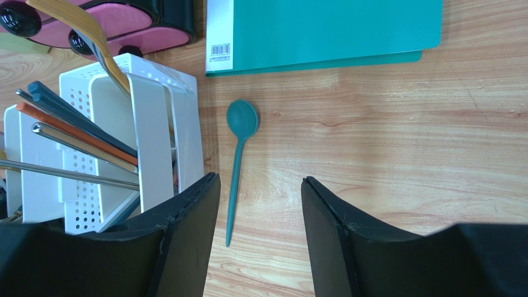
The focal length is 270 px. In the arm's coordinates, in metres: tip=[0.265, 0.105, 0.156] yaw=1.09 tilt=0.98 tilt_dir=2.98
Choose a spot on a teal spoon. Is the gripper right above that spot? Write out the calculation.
Teal spoon: pixel (242, 116)
Going straight down, the gripper lands at: (319, 166)
Offset right in the picture ~ -0.084 m
Offset up in the picture ~ 0.055 m
Picture right, in the arm's axes = (cos(yaw), sin(yaw)) = (cos(1.09), sin(1.09)) = (0.462, 0.887)
Picture up, in the arm's axes = (-sin(yaw), cos(yaw)) = (-0.887, 0.462)
Move = offset right * picture right + offset up * picture up = -0.084 * (0.462, 0.887) + 0.055 * (-0.887, 0.462) = (-0.088, -0.049) m
New position = tip + move = (0.265, 0.105) + (-0.088, -0.049) = (0.177, 0.056) m
Length of the move = sqrt((-0.088)**2 + (-0.049)**2) = 0.101 m
Lined up (within 0.02 m)? 0.101 >= 0.02, so no
